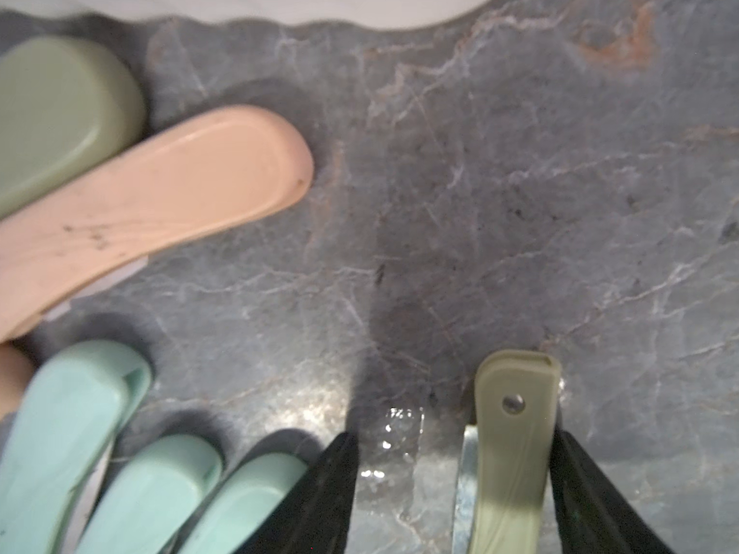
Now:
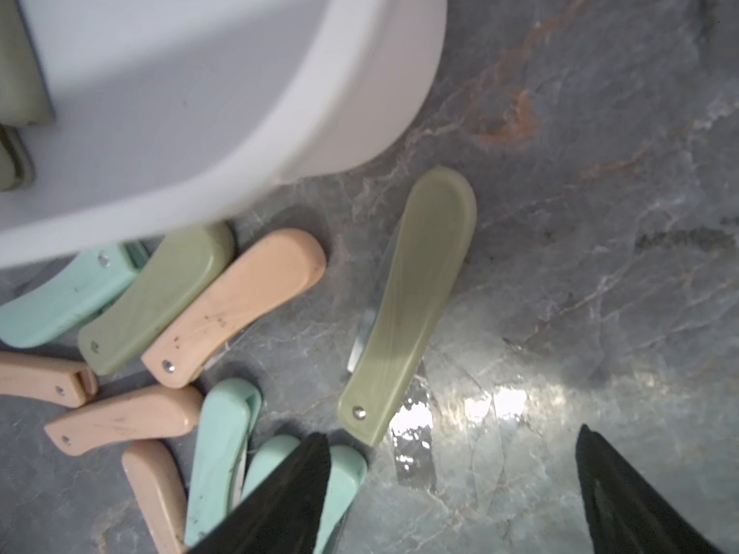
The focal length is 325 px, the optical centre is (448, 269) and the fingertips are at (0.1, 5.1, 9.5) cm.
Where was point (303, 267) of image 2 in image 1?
[278, 175]
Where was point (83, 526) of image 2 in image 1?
out of view
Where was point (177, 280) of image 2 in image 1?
[12, 150]
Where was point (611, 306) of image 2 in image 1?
[679, 301]
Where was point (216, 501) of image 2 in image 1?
[34, 537]
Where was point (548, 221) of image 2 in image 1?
[635, 183]
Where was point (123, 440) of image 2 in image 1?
out of view
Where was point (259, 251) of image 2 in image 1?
[202, 129]
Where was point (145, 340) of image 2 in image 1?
out of view
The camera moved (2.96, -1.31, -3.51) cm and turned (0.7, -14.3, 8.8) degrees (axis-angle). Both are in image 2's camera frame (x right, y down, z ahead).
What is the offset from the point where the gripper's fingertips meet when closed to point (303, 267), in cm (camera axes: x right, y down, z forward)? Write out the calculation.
Match in image 1: (278, 175)
Lens distortion: small
Without the rotation = (278, 175) rotated by (-0.7, 14.3, -8.8) degrees = (361, 206)
Disparity in y = 206 - 267 = -61 px
Pixels from centre = 206 - 269 = -63 px
Depth = (focal length * move down - pixels from centre * move ahead) / disparity = (325 * (-1.31) - (-63) * (-3.51)) / (-61) = (-425.75 - 221.13) / (-61) = -646.88 / (-61) = 10.6 cm
Right of the camera = (x - centre x) * depth / focal length = (303 - 448) * 10.6 / 325 = -4.7 cm
Down from the camera = (y - centre y) * depth / focal length = (267 - 269) * 10.6 / 325 = -0.1 cm
Offset = (right, down, depth) - fingertips = (-4.7, -0.1, 10.6) - (0.1, 5.1, 9.5) = (-4.8, -5.2, 1.1) cm
If I closed now, would that point be between the fingertips? no
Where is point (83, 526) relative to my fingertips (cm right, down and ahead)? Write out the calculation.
Match in image 1: out of view, so can't triangulate
Estimated depth ~ 19.3 cm
Right of the camera ~ -21.8 cm
Down from the camera ~ 14.3 cm
Offset = (right, down, depth) - fingertips = (-21.8, 14.3, 19.3) - (0.1, 5.1, 9.5) = (-21.9, 9.2, 9.8) cm
If I closed now, would that point be between the fingertips? no
